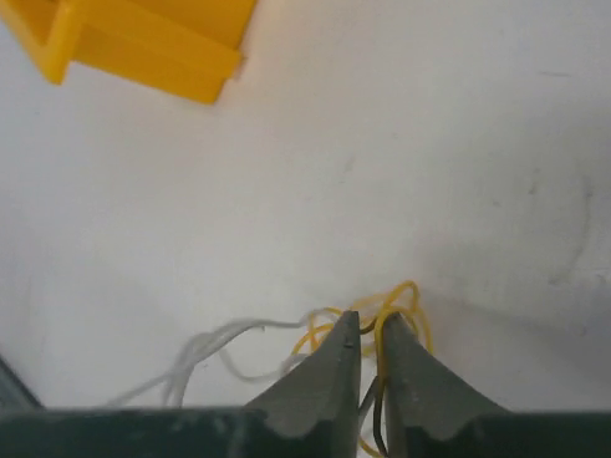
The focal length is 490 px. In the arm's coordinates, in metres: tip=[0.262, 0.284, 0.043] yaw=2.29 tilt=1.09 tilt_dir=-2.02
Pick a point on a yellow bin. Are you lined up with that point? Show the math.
Yellow bin: pixel (162, 23)
Where the gripper would land if lowered vertically: (426, 316)
Error right in the image: about -0.096 m
Error up in the image: about 0.123 m
Image right, in the arm's axes = (cos(yaw), sin(yaw)) = (cos(2.29), sin(2.29)) = (-0.659, 0.752)
Image up, in the arm's axes = (-sin(yaw), cos(yaw)) = (-0.752, -0.659)
Move = error right * image right + error up * image up = -0.096 * (-0.659, 0.752) + 0.123 * (-0.752, -0.659) = (-0.029, -0.153) m
New position = tip + move = (0.262, 0.284) + (-0.029, -0.153) = (0.233, 0.131) m
Length of the move = sqrt((-0.029)^2 + (-0.153)^2) = 0.156 m
Lined up (within 0.02 m)? 0.156 >= 0.02, so no
